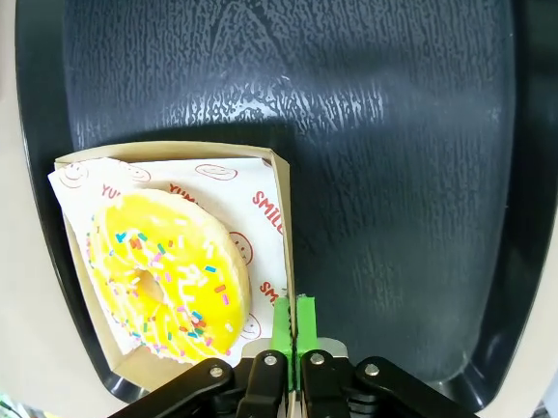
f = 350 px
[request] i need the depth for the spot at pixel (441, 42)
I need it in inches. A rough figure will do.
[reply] About 6 inches
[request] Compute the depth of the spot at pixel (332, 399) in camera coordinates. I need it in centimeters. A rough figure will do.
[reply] About 8 centimeters
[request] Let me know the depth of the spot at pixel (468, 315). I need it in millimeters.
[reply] About 193 millimeters
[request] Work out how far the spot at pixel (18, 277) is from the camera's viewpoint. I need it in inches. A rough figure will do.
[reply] About 9 inches
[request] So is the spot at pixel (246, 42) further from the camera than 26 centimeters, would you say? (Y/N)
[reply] N
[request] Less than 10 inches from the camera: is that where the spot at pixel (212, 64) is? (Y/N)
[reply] Y
